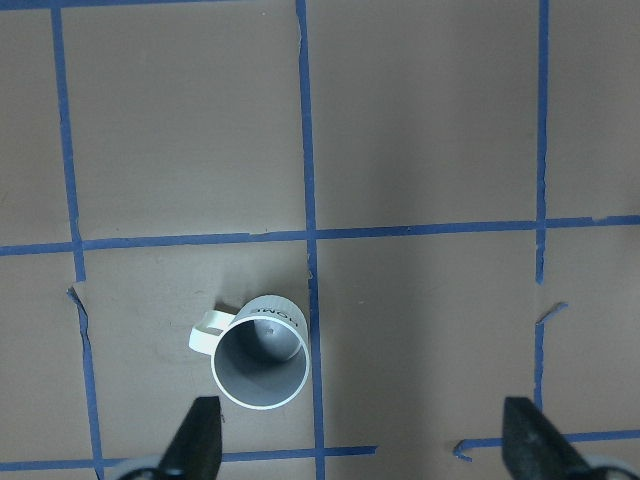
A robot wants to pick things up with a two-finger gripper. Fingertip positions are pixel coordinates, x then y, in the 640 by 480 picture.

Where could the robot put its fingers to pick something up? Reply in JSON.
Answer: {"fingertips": [[213, 326], [312, 324]]}

